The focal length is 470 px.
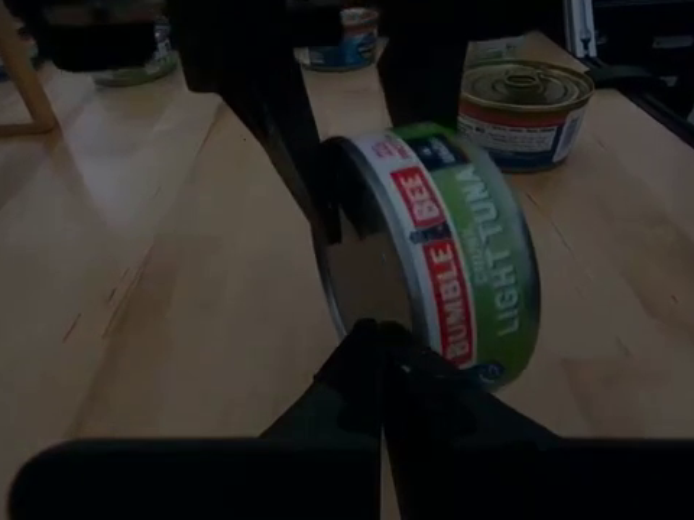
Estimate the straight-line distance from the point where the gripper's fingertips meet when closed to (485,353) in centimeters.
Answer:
2.4

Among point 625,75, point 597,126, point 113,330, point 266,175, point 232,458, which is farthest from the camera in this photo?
point 625,75

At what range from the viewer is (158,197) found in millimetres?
286

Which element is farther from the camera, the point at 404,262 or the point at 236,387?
the point at 236,387

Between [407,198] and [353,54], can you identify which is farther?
[353,54]

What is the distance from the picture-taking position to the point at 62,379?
18.3 cm

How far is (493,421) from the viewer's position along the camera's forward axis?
6.2 centimetres

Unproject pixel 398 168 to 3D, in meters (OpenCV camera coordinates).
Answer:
(0.012, -0.022, 0.113)

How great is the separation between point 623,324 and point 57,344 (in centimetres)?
23.8

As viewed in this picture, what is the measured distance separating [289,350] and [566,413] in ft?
0.343

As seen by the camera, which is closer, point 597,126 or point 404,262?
point 404,262

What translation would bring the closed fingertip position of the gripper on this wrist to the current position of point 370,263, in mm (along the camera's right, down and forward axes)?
(-3, -19, 14)

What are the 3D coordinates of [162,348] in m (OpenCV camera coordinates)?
(-0.077, 0.037, 0.193)

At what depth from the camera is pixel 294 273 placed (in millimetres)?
226

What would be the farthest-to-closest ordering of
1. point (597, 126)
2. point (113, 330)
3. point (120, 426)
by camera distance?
1. point (597, 126)
2. point (113, 330)
3. point (120, 426)

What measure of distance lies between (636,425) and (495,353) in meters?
0.086

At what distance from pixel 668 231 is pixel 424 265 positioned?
0.656 feet

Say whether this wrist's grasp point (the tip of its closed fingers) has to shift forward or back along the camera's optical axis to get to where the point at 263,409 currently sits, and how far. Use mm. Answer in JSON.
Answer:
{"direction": "forward", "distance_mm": 60}

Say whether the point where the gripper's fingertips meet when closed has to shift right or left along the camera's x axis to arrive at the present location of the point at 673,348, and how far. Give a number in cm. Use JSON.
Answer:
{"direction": "right", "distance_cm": 11.8}

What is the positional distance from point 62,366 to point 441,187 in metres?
0.169

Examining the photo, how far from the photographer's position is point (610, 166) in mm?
291

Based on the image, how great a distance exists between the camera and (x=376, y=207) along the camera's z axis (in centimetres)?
11.1

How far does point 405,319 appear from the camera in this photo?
0.361ft

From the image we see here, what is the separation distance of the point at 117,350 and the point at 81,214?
0.121 m

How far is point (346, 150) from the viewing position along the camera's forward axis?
12.1 cm

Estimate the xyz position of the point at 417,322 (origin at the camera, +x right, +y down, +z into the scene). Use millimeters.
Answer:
(16, 14, 105)

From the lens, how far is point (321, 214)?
0.134m
